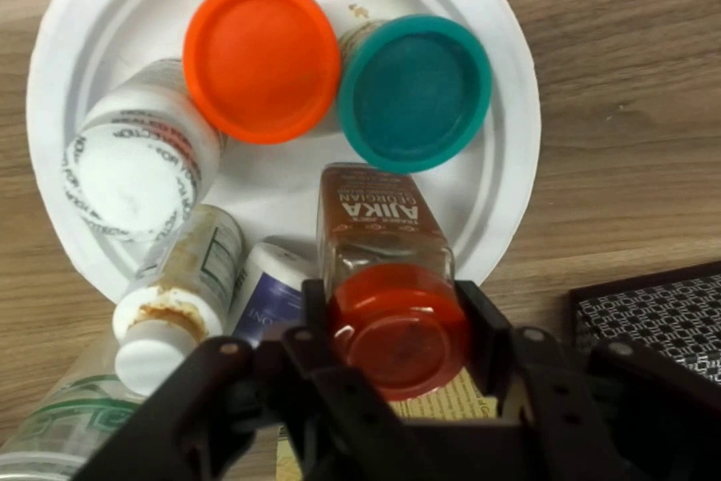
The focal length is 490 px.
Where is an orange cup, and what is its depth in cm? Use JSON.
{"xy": [261, 67], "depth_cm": 15.8}
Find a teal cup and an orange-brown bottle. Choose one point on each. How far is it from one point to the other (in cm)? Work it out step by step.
Teal cup: at (414, 94), depth ≈ 16.2 cm
Orange-brown bottle: at (382, 207), depth ≈ 17.8 cm
Gap across the image ≈ 3.7 cm
Depth gap = 17.8 - 16.2 = 1.6 cm
Straight-line distance = √(gap across the image² + depth gap²) = √(3.7² + 1.6²) = 4.0 cm
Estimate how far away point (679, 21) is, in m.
0.198
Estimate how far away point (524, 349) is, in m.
0.118
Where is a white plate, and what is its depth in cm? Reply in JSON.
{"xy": [522, 113], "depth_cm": 19.9}
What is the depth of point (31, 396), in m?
0.317
